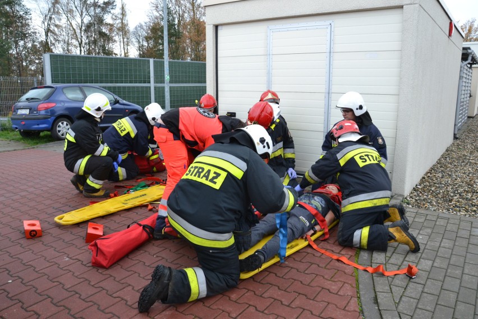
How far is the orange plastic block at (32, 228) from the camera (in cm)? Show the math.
Endpoints: (24, 229), (41, 229)
Real size ~ 21.7 cm
Apparent size = 41 - 24 = 17 px
Focal length ~ 390 px
Depth = focal length * real size / apparent size = 390 * 21.7 / 17 = 497.8 cm
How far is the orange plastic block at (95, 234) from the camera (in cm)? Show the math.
Endpoints: (90, 222), (90, 243)
Real size ~ 24.6 cm
Apparent size = 243 - 222 = 21 px
Depth = focal length * real size / apparent size = 390 * 24.6 / 21 = 456.9 cm
